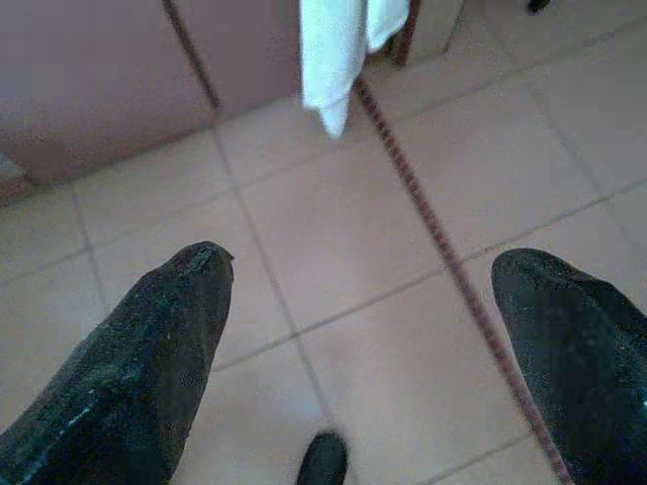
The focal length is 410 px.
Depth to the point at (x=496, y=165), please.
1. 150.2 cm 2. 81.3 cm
2
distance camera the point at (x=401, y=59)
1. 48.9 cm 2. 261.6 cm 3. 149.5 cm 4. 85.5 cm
4
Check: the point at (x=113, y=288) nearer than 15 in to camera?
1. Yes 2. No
2
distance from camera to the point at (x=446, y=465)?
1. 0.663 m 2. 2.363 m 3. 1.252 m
1
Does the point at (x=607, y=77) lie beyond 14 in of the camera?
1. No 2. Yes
2
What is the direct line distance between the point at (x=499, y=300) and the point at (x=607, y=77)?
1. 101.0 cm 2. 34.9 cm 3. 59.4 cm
1
